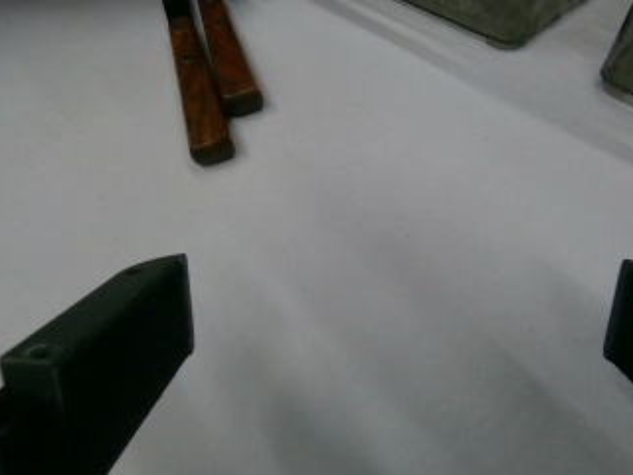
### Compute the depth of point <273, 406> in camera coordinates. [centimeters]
11.3

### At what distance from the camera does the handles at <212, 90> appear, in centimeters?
18.0

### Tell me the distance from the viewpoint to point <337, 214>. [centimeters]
14.8

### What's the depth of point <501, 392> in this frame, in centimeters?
10.7

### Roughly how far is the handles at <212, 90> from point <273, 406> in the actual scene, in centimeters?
12.8

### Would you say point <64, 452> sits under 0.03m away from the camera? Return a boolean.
False

